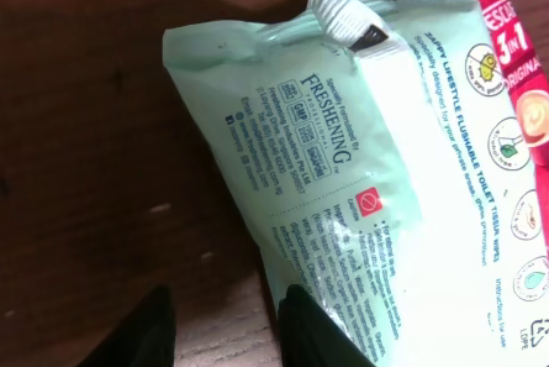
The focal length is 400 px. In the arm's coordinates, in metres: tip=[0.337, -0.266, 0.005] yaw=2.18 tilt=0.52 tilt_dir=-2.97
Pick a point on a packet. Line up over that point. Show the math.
Packet: at (328, 95)
Where the gripper would land: (208, 290)
Offset right in the image ≈ 0.021 m
Offset up in the image ≈ 0.049 m
Image right, in the arm's axes = (cos(yaw), sin(yaw)) = (cos(2.18), sin(2.18)) = (-0.572, 0.820)
Image up, in the arm's axes = (-sin(yaw), cos(yaw)) = (-0.820, -0.572)
Move = offset right × image right + offset up × image up = 0.021 × (-0.572, 0.820) + 0.049 × (-0.820, -0.572) = (-0.052, -0.011) m
Target = tip + move = (0.337, -0.266) + (-0.052, -0.011) = (0.285, -0.277) m
Distance to move = √((-0.052)² + (-0.011)²) = 0.053 m
Already lined up (within 0.02 m)? 0.053 ≥ 0.02, so no
